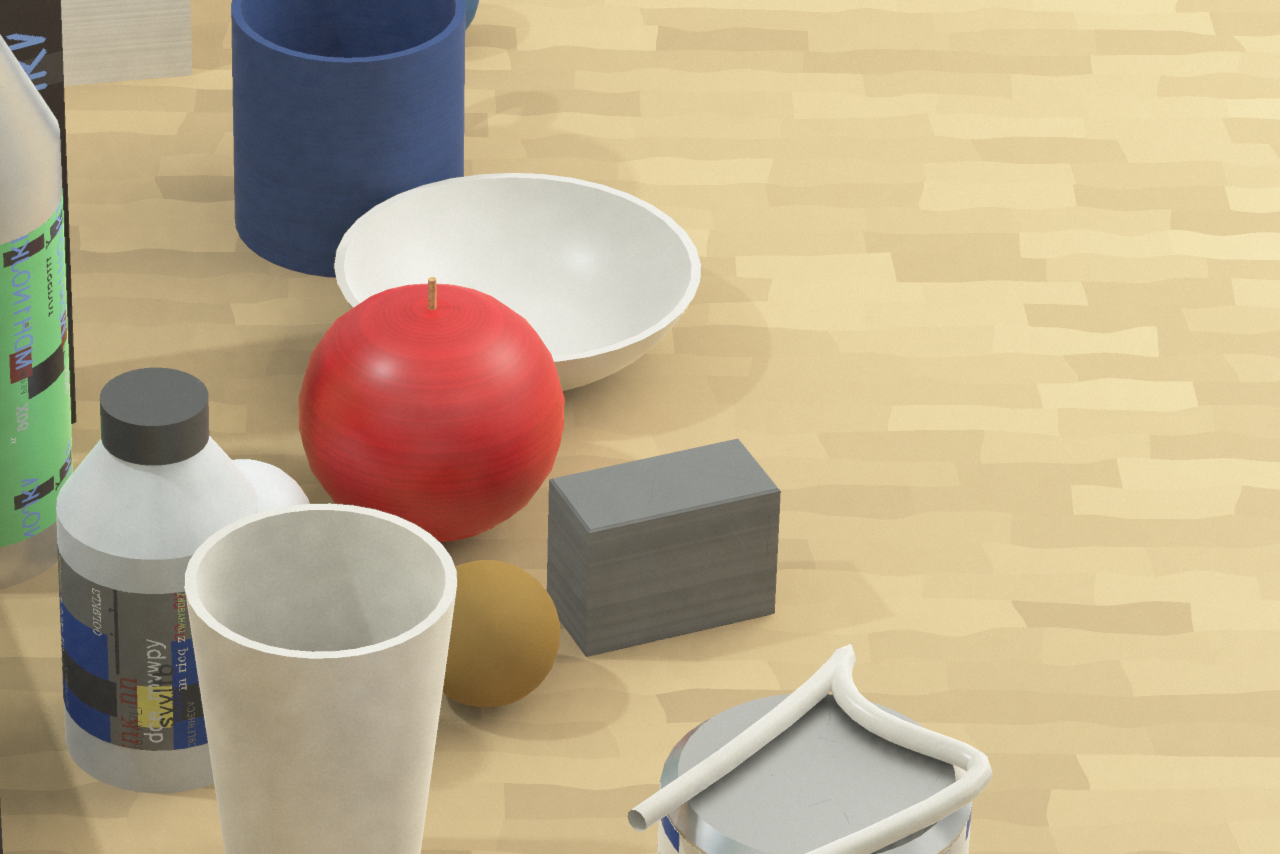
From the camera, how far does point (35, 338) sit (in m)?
1.550

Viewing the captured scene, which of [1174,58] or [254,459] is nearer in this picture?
[254,459]

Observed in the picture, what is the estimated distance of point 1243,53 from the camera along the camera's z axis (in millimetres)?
1887

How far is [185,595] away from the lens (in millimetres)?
1469

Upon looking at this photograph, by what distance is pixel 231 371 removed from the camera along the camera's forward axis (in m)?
1.692

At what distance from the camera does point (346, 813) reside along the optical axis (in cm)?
141.7

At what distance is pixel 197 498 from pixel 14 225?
114 millimetres

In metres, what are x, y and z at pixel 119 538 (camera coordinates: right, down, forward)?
(-0.143, 0.031, 1.462)

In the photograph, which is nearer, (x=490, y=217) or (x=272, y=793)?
(x=272, y=793)

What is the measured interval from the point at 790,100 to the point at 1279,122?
170 millimetres

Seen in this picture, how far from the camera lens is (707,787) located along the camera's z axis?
1251 mm

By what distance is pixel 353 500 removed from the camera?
5.206 ft

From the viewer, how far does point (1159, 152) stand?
1.826m

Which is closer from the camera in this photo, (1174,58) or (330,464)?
(330,464)

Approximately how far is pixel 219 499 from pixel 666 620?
0.538 feet

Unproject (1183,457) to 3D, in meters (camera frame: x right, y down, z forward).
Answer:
(0.171, 0.010, 1.665)

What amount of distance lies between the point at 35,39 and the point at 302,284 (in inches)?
7.20

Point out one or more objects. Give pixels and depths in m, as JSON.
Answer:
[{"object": "box", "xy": [662, 546], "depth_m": 1.554}]
